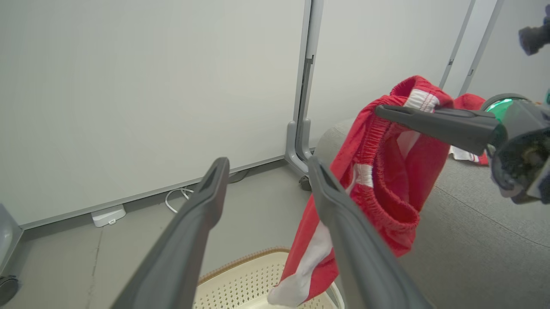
Which of the two, the surface at (x=414, y=189) or the surface at (x=146, y=17), is further from the camera?
The surface at (x=146, y=17).
depth of the surface at (x=263, y=238)
659 mm.
What's farther from the viewpoint: the surface at (x=246, y=135) or the surface at (x=399, y=49)?
The surface at (x=399, y=49).
If you measured straight from the surface at (x=207, y=30) to the surface at (x=399, y=49) with a ruler, what would you get?
901 mm.
